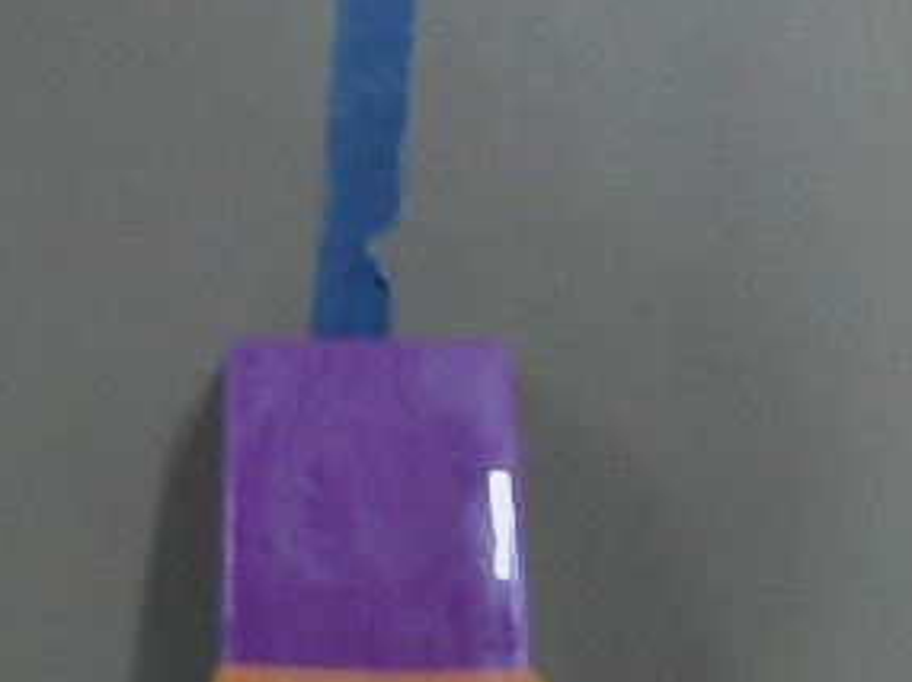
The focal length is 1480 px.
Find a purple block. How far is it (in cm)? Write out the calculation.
Location: (369, 449)
Endpoints: (225, 504), (516, 504)
Span in pixels = 516 - 225 = 291 px
Real span: about 3.0 cm
Depth = focal length * real span / span in pixels = 1480 * 3.0 / 291 = 15.3 cm
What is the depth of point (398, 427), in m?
0.156
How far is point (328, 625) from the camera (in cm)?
14.9
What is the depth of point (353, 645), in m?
0.149
